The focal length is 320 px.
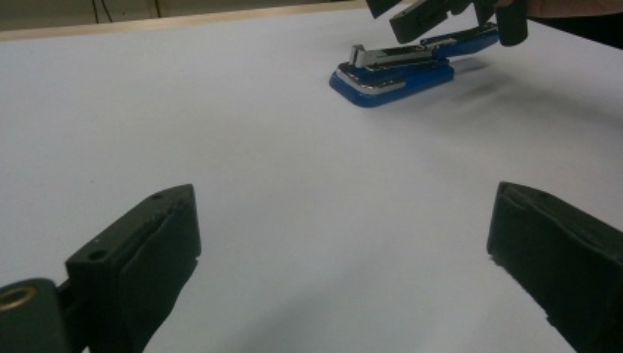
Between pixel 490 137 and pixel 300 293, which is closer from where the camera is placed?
pixel 300 293

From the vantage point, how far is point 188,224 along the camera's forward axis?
83 millimetres

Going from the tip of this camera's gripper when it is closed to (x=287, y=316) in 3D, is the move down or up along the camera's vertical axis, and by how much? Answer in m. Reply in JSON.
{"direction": "down", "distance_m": 0.055}

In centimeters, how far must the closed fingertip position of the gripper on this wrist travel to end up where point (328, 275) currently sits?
6.0

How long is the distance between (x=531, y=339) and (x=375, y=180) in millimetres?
114

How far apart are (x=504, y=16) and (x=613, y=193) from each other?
0.546ft

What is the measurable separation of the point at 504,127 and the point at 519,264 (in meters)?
0.237

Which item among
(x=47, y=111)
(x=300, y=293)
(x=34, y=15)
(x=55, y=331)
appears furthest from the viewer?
(x=34, y=15)

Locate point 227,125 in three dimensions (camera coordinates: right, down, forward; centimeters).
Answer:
(-6.3, -3.8, 23.7)

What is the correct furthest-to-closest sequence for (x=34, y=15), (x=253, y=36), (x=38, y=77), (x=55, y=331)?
(x=34, y=15), (x=253, y=36), (x=38, y=77), (x=55, y=331)

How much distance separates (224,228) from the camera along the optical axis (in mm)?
171

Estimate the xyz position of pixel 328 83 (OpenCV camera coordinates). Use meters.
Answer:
(0.016, -0.088, 0.301)

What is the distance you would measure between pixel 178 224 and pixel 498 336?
14.8 cm

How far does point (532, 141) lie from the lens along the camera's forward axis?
0.868ft

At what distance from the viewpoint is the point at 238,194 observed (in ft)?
0.621

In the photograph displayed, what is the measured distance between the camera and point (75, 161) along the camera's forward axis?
0.196 metres

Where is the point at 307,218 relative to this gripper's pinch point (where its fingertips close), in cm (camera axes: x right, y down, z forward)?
(-1.2, 1.6, 6.8)

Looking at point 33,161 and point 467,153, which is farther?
point 467,153

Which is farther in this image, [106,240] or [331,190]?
[331,190]

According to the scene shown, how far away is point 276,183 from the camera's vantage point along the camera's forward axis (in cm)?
20.0

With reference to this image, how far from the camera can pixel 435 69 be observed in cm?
31.9

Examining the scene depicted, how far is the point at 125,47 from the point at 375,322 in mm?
333

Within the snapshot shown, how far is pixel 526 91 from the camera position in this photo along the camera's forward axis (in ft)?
1.092

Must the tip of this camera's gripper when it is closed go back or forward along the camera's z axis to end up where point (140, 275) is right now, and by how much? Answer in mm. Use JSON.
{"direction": "back", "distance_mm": 49}

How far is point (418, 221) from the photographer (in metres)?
0.189

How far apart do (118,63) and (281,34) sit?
7.01 inches

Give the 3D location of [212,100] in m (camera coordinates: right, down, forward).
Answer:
(-0.081, -0.062, 0.260)
